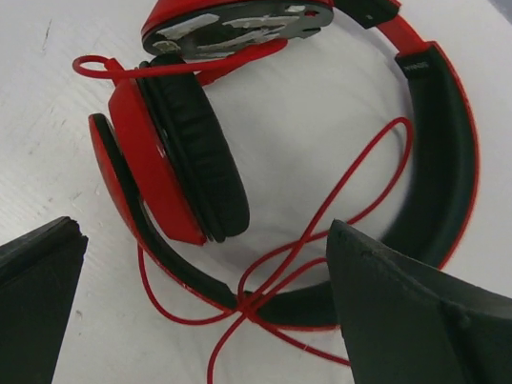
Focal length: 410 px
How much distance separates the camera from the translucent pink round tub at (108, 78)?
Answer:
Not in this picture.
